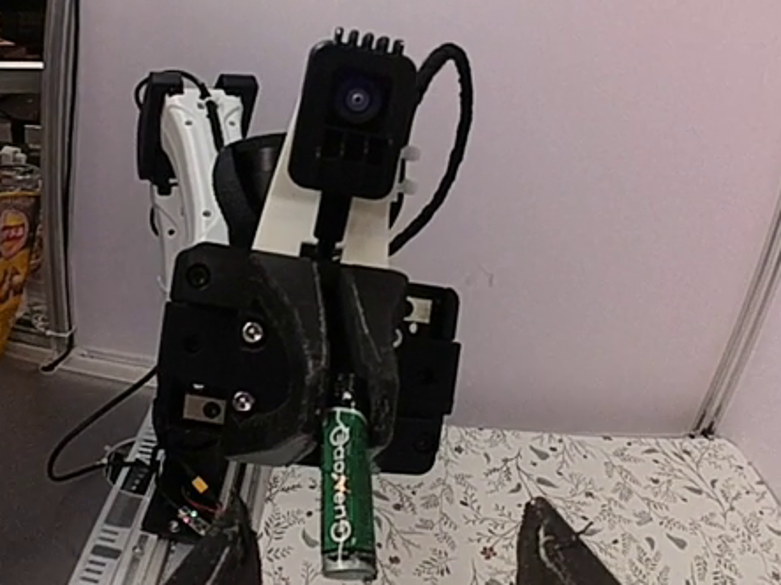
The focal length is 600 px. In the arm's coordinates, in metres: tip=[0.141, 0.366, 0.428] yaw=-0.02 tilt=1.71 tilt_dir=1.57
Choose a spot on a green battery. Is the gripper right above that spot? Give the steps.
Green battery: at (344, 488)
Spot straight below the gripper: (379, 555)
Gap right in the picture ≈ -0.007 m
Gap up in the picture ≈ 0.012 m
Picture right, in the arm's axes = (cos(yaw), sin(yaw)) = (cos(-0.02), sin(-0.02)) = (1.000, -0.020)
Picture up, in the arm's axes = (-sin(yaw), cos(yaw)) = (0.020, 1.000)
Move = gap right · picture right + gap up · picture up = -0.007 · (1.000, -0.020) + 0.012 · (0.020, 1.000) = (-0.007, 0.012) m
Target = tip + move = (0.141, 0.366) + (-0.007, 0.012) = (0.134, 0.378) m
Length of the move = √((-0.007)² + 0.012²) = 0.014 m
Lined up (within 0.02 m)? 0.014 < 0.02, so yes
